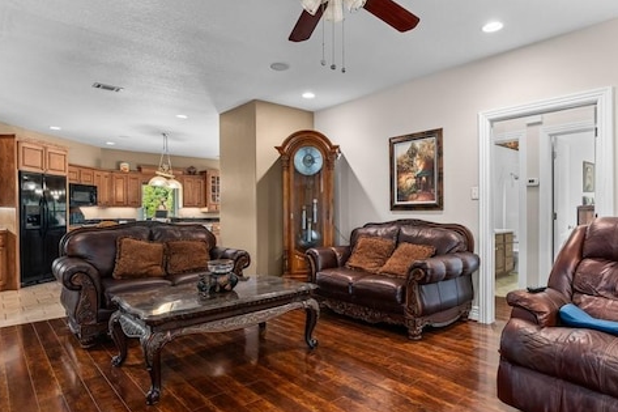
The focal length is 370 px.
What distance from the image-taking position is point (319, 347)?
308 cm

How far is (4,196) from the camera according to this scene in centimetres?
608

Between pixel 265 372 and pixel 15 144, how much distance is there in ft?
18.7

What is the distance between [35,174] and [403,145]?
573cm

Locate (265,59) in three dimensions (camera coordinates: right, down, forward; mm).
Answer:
(-417, -1466, 3813)

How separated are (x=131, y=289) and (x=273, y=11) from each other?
104 inches

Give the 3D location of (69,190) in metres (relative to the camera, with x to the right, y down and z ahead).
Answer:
(-4.62, -0.29, 7.67)

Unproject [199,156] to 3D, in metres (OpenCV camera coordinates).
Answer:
(-2.85, -1.30, 10.12)

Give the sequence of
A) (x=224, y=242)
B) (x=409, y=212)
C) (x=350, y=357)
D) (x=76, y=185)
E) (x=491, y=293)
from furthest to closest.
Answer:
1. (x=76, y=185)
2. (x=224, y=242)
3. (x=409, y=212)
4. (x=491, y=293)
5. (x=350, y=357)

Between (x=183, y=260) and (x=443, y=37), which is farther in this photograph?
(x=183, y=260)

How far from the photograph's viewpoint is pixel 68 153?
7.64 meters

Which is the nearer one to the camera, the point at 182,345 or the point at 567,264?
the point at 567,264

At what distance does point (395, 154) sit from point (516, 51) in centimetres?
167

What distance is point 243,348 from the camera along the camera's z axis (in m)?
3.14

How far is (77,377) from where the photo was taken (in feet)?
8.79

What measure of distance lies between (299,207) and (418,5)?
2.83 m

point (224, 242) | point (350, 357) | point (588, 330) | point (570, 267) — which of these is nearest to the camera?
point (588, 330)

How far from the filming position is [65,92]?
4.95m

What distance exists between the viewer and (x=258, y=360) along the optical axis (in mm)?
2870

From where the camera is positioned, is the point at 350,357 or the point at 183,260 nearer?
the point at 350,357

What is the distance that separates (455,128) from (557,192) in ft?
6.47

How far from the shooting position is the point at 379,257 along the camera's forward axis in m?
3.99

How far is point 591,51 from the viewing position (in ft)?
9.62
